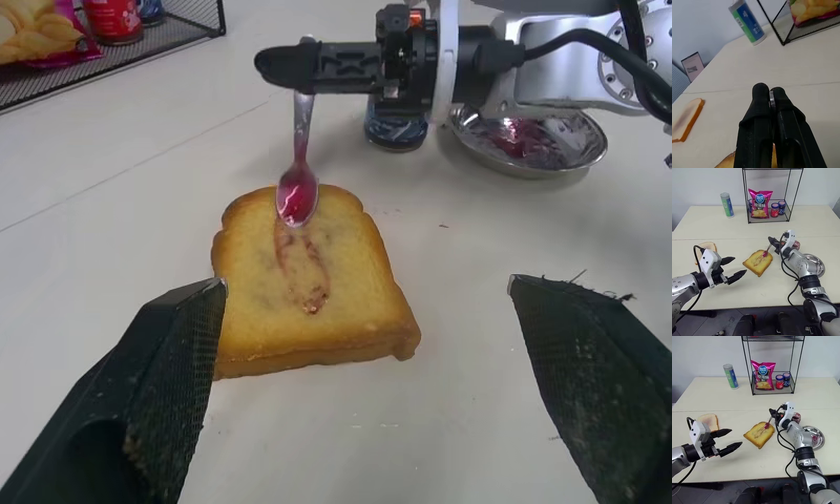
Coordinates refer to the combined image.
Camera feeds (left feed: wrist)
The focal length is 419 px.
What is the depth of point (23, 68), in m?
0.414
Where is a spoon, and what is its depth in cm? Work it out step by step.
Position in the image: (298, 175)
Endpoints: (297, 91), (297, 226)
Span in the image = 226 − 91 = 135 px
Real span ≈ 8.5 cm
Distance from the camera = focal length × real span / span in the image = 419 × 8.5 / 135 = 26.4 cm
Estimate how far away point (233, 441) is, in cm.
19.0
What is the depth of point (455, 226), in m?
0.296
